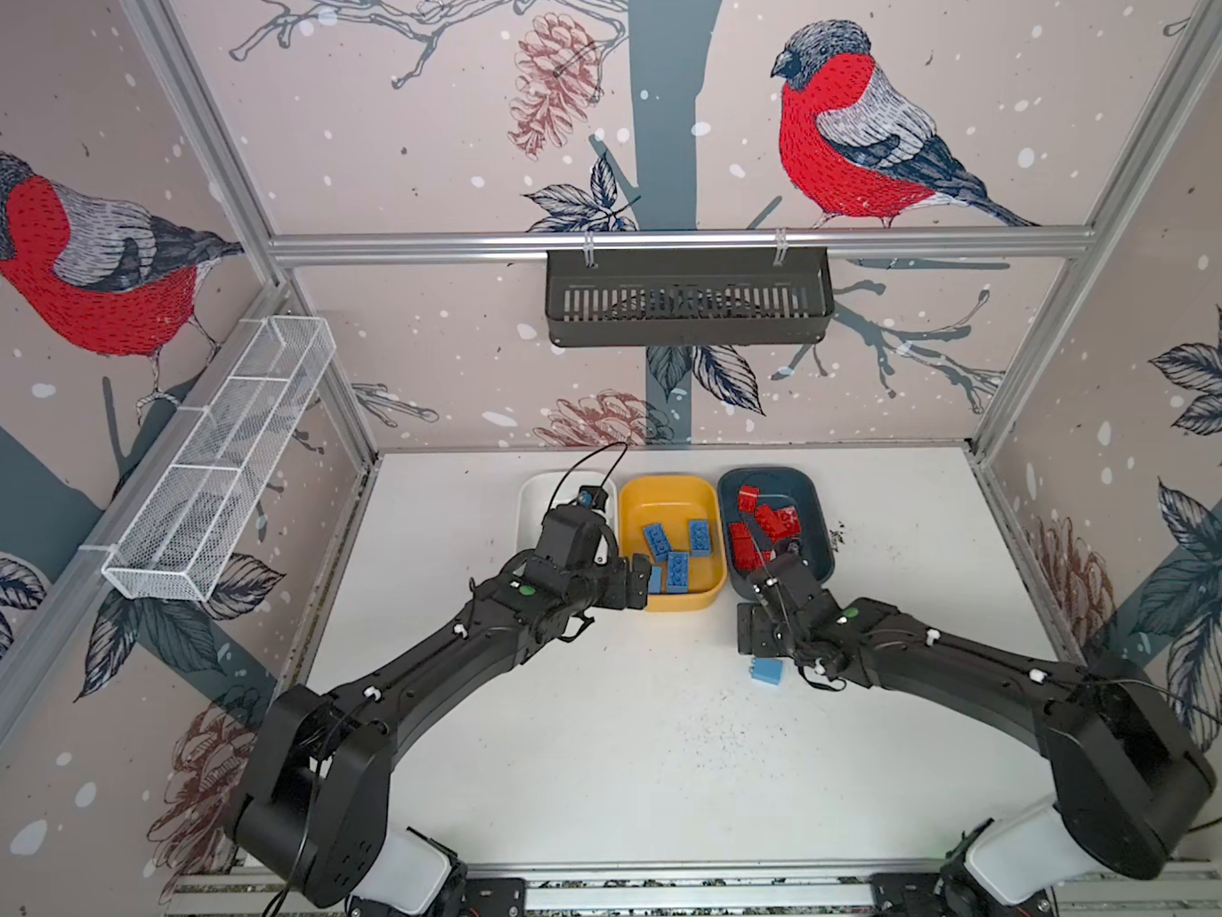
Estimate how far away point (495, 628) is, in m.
0.58
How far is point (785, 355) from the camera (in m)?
1.13
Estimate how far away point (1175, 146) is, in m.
0.82
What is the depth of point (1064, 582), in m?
1.04
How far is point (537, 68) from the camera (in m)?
0.81
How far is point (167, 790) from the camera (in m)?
0.77
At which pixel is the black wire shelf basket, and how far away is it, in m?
(639, 298), 1.081 m
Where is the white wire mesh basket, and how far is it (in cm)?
(173, 547), 70.7 cm
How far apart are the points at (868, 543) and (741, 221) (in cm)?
55.4
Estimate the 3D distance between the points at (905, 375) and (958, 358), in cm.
8.8
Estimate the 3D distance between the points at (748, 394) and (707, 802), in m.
0.70
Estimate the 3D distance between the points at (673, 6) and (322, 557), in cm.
98.2
